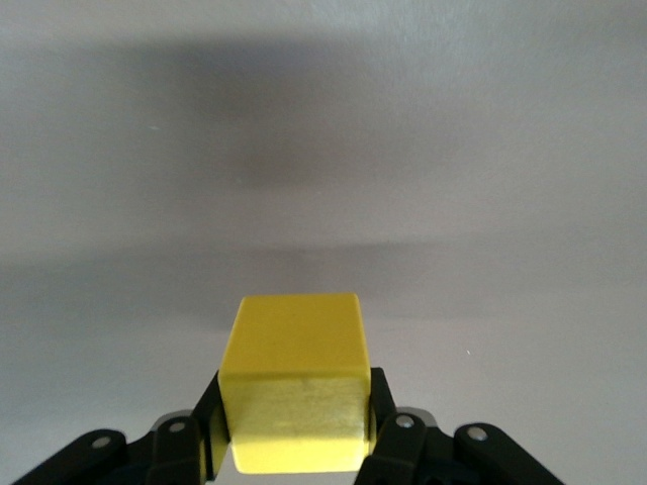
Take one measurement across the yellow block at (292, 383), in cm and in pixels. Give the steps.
True size ≈ 4.8 cm
Edge pixels: (220, 385), (369, 382)
Size in pixels = √((369 - 220)² + (385 - 382)²) = 149 px
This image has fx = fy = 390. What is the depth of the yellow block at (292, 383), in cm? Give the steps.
Distance = focal length · true size / size in pixels = 390 · 4.8 / 149 = 12.6 cm
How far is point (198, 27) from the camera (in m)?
0.17
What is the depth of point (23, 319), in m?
0.24
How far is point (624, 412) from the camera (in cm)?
28.9
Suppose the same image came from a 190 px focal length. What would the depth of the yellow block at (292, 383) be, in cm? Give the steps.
Distance = focal length · true size / size in pixels = 190 · 4.8 / 149 = 6.1 cm
